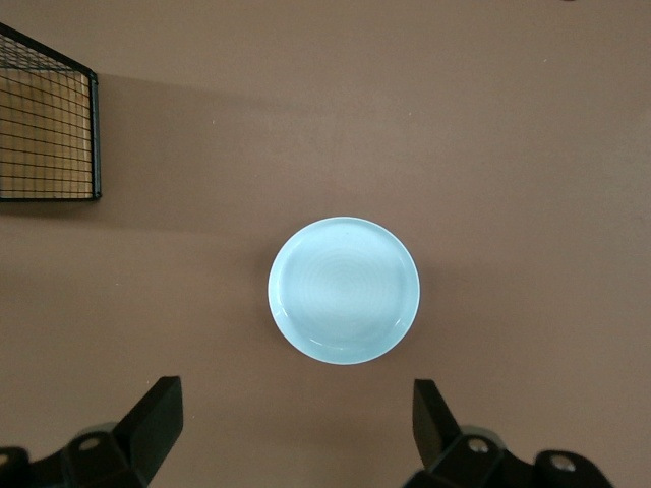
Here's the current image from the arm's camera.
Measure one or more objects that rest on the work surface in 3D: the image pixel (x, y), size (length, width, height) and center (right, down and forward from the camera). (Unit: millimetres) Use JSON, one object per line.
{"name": "light blue plate", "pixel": [344, 290], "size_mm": [179, 179, 16], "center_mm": [23, 59, 490]}

